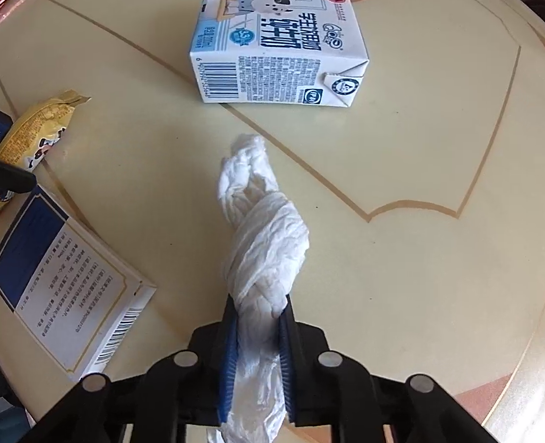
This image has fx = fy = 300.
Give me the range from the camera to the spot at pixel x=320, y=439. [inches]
The camera is 4.4in from the spot at pixel x=320, y=439.
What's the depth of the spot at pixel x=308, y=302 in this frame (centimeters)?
The spot at pixel x=308, y=302 sits about 13.1cm away.
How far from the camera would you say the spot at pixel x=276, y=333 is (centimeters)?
That's 10.3cm.
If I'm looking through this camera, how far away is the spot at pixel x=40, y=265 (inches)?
That's 4.2in.
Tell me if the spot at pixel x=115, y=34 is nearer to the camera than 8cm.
No.
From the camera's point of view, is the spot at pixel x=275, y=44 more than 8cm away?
Yes.
